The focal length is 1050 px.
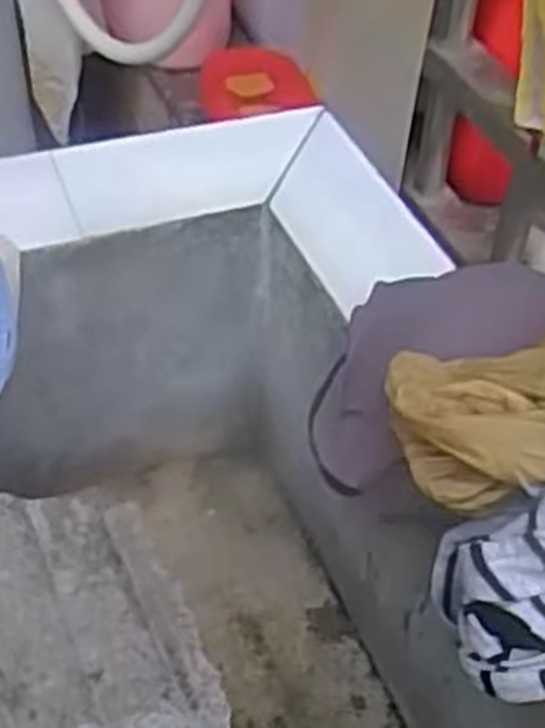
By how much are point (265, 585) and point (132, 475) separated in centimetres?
13.8

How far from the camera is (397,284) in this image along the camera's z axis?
2.058 ft

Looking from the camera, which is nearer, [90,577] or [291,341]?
[90,577]

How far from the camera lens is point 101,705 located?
1.798ft

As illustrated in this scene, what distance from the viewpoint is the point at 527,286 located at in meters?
0.595

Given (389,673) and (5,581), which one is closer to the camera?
(5,581)

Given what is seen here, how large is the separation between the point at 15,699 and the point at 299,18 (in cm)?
83.4

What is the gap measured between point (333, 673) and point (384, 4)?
0.672 meters

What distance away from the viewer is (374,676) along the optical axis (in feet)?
2.357

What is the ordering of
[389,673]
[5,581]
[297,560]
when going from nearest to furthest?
[5,581] → [389,673] → [297,560]

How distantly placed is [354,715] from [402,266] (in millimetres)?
304

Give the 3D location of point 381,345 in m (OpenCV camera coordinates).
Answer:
(0.062, -0.009, 0.611)

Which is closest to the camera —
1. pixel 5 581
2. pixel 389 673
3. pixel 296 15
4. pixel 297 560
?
pixel 5 581

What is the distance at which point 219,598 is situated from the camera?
2.494 ft

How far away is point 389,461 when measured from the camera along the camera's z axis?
1.855 feet

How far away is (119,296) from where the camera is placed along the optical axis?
28.41 inches

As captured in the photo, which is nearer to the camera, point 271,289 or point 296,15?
point 271,289

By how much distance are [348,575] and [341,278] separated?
21.6cm

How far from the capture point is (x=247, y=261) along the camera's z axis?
75.0 centimetres

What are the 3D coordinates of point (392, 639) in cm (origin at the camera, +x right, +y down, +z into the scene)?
(8.1, 18.5, 69.1)

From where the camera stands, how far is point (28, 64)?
1.214 metres

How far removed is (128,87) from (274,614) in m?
0.630

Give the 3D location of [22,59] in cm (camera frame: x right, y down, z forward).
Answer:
(-27.0, -32.1, 122.5)
